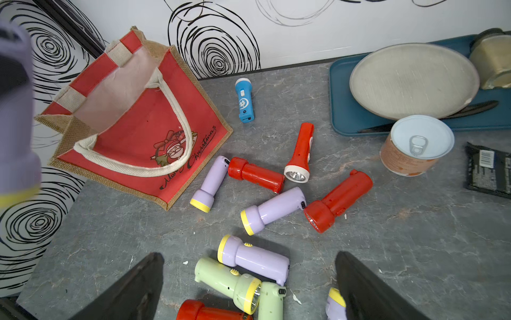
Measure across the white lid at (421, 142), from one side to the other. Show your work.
Physical size ≈ 7.0 cm
Edge pixels: (419, 158), (425, 115)
Size in the image = √((425 − 419)² + (158 − 115)²) = 43 px
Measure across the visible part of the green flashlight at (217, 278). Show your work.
Physical size ≈ 12.2 cm
Edge pixels: (195, 267), (259, 299)
Size in the image = √((259 − 195)² + (299 − 267)²) = 72 px
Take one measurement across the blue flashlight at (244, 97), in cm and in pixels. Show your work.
Physical size ≈ 12.2 cm
Edge pixels: (242, 77), (248, 122)
Size in the image = √((248 − 242)² + (122 − 77)²) = 45 px
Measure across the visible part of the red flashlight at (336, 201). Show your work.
Physical size ≈ 12.3 cm
Edge pixels: (310, 223), (368, 176)
Size in the image = √((368 − 310)² + (223 − 176)²) = 75 px
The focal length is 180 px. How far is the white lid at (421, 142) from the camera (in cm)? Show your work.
Depth = focal length × physical size ÷ size in the image = 180 × 7.0 ÷ 43 = 29.3 cm
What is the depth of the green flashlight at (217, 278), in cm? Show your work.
Depth = focal length × physical size ÷ size in the image = 180 × 12.2 ÷ 72 = 30.5 cm
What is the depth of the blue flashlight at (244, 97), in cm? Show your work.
Depth = focal length × physical size ÷ size in the image = 180 × 12.2 ÷ 45 = 48.8 cm
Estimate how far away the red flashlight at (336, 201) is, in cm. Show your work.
Depth = focal length × physical size ÷ size in the image = 180 × 12.3 ÷ 75 = 29.5 cm
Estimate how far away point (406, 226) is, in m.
0.282
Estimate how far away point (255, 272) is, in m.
0.315
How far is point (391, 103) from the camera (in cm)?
36.4
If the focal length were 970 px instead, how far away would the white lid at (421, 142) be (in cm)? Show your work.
Depth = focal length × physical size ÷ size in the image = 970 × 7.0 ÷ 43 = 157.9 cm
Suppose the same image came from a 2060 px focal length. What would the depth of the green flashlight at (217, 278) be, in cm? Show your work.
Depth = focal length × physical size ÷ size in the image = 2060 × 12.2 ÷ 72 = 349.1 cm
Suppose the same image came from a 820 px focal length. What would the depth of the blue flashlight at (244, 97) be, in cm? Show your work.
Depth = focal length × physical size ÷ size in the image = 820 × 12.2 ÷ 45 = 222.3 cm
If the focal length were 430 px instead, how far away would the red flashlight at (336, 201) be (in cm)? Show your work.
Depth = focal length × physical size ÷ size in the image = 430 × 12.3 ÷ 75 = 70.5 cm
